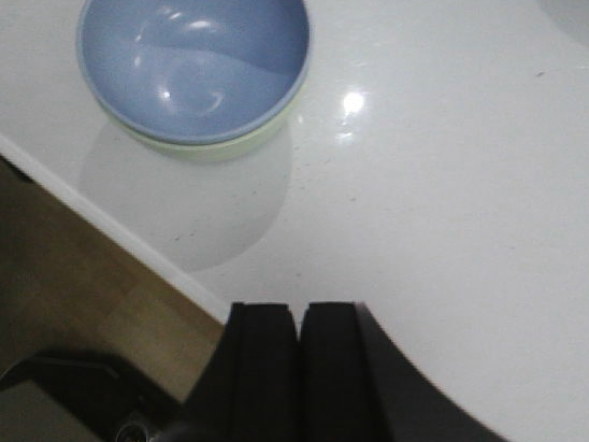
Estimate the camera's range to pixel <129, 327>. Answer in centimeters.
approx. 110.3 cm
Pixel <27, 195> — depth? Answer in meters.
approx. 1.197 m
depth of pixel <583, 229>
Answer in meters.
approx. 0.348 m
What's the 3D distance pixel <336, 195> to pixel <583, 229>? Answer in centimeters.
approx. 16.0 cm
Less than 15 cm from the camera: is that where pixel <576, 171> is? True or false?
false
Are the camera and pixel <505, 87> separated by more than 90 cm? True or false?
false
